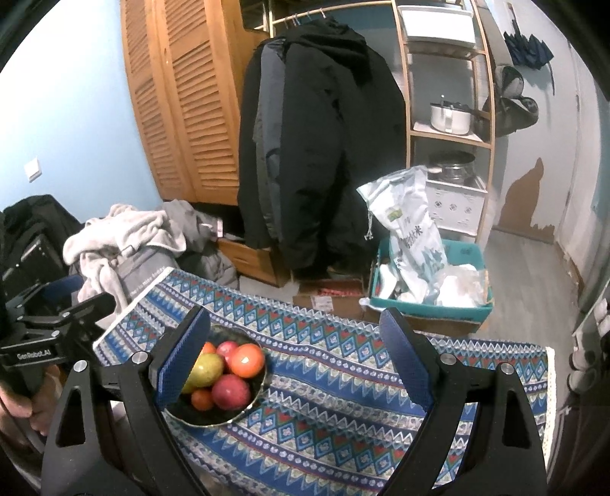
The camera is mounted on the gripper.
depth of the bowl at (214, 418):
0.332 m
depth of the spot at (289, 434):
0.303 m
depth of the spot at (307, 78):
0.495 m
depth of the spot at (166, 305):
0.606 m
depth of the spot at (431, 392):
0.057 m
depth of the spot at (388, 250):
0.677 m
